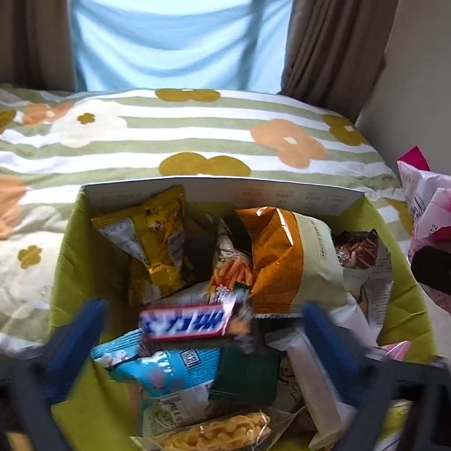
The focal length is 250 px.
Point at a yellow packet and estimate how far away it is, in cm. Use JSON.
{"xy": [148, 231], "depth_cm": 22.8}
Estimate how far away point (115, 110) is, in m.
0.865
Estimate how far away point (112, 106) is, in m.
0.874
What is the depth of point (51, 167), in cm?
66.9
